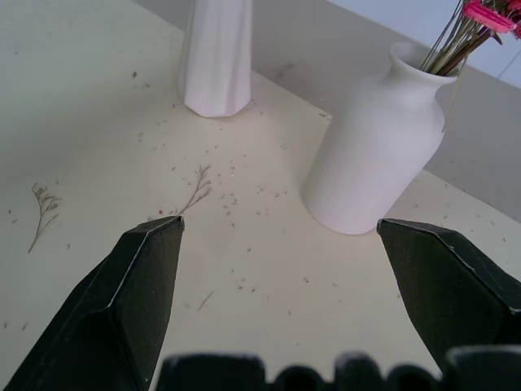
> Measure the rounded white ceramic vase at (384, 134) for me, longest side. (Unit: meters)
I'd put the rounded white ceramic vase at (384, 134) at 0.132 m.
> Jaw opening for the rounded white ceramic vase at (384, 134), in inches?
roughly 2.7 in
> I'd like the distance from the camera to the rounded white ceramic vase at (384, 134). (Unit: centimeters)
20.2 cm or so.
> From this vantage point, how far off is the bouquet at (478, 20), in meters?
About 0.158 m.
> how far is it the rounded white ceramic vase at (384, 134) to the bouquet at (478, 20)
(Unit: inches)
Best guess: 2.8 in.
